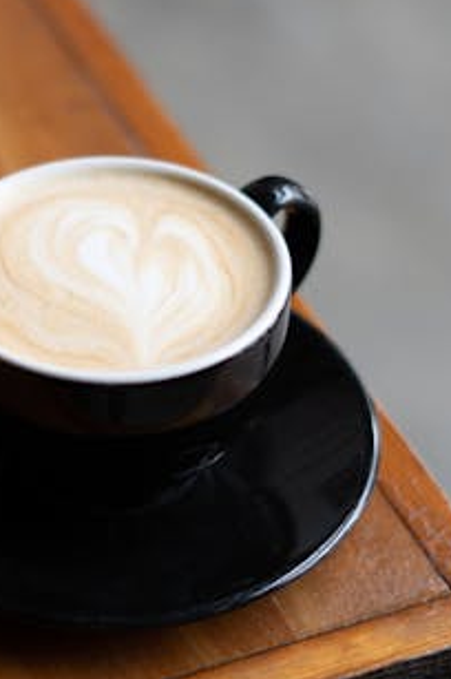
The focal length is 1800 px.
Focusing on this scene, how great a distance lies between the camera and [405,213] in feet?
5.52

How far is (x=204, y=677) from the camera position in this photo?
56cm

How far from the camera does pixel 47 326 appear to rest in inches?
22.0

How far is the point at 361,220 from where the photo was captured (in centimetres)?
167

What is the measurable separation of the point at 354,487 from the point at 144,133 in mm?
266

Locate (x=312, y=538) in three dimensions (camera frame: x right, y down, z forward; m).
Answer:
(0.03, 0.06, 0.58)

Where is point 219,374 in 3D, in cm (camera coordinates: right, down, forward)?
(0, 1, 54)

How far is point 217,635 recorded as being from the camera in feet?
1.89

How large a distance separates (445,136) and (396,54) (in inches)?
6.1

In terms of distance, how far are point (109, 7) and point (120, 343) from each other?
1451mm

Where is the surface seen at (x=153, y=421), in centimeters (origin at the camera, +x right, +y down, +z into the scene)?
(-2, 2, 54)

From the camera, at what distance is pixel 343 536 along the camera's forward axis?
599mm

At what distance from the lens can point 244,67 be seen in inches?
73.4

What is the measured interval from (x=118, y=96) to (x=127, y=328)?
0.95ft

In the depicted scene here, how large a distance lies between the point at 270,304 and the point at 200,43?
1371 mm

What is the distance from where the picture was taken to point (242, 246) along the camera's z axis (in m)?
0.59

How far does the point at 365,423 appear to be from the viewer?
620 millimetres

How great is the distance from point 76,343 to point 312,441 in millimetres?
102
